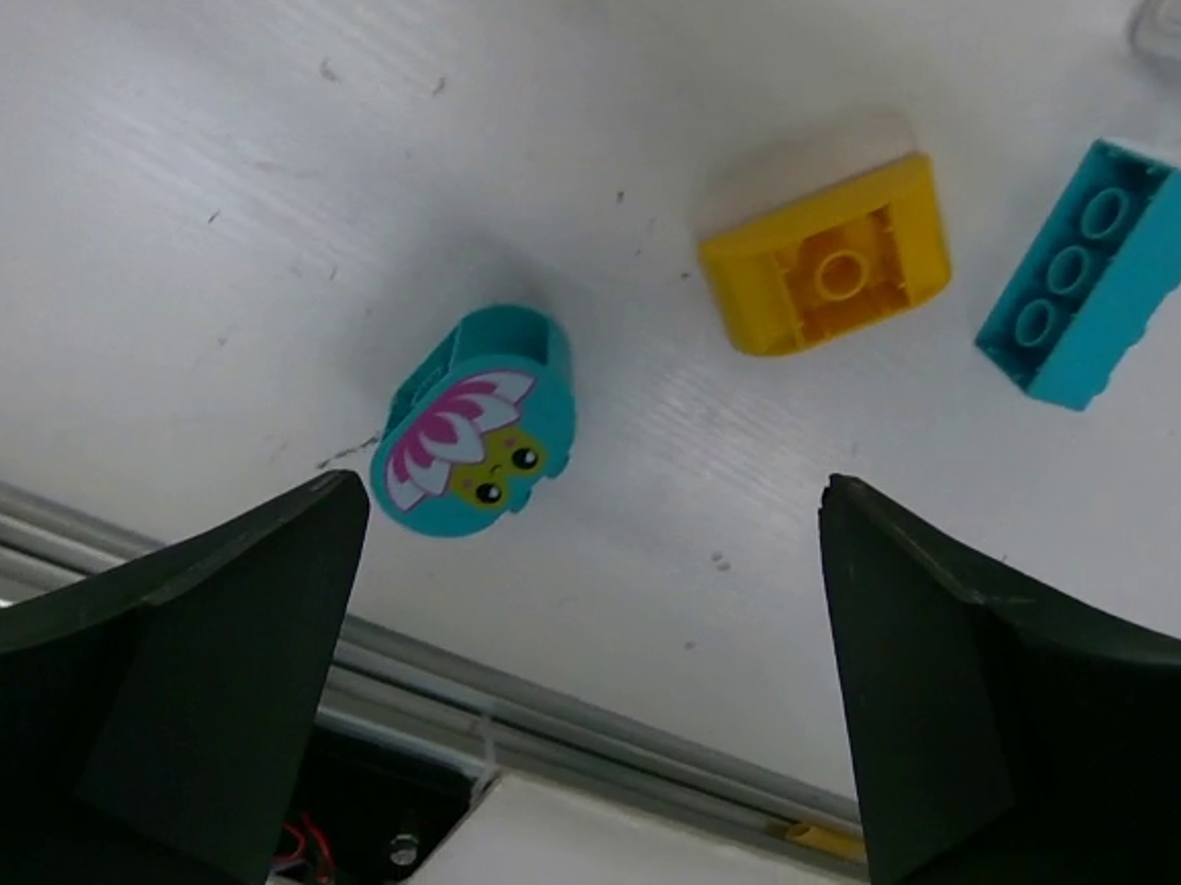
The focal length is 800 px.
What's the grasp width for the yellow plastic brick near column 849, row 253?
A. 12.5 cm
B. 1.9 cm
C. 6.7 cm
D. 3.5 cm
D. 3.5 cm
length the yellow plastic brick near column 849, row 253 please
A. 5.8 cm
B. 3.3 cm
C. 1.8 cm
A. 5.8 cm
How much jaw opening does the long teal plastic brick near column 1118, row 243 require?
A. 1.8 cm
B. 6.7 cm
C. 13.0 cm
D. 3.5 cm
D. 3.5 cm
